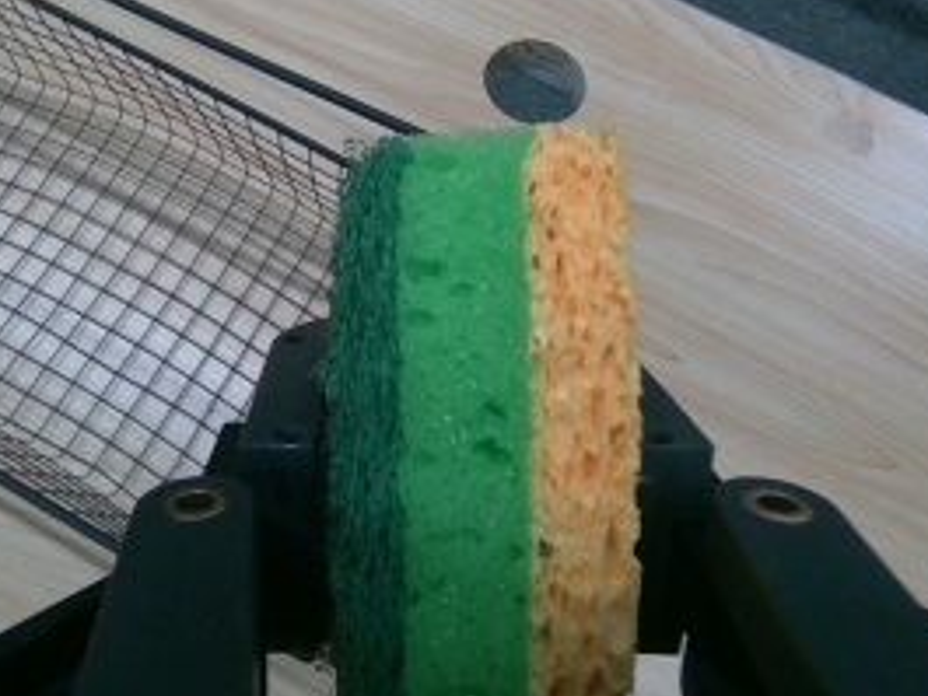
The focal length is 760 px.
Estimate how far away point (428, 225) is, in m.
0.067
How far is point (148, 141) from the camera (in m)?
0.344
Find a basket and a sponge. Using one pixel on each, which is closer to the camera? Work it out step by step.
Basket: at (54, 348), depth ≈ 31.0 cm
Sponge: at (485, 386), depth ≈ 6.4 cm
Compare the depths: 6.4 < 31.0
Closer to the camera: sponge
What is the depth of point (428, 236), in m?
0.066
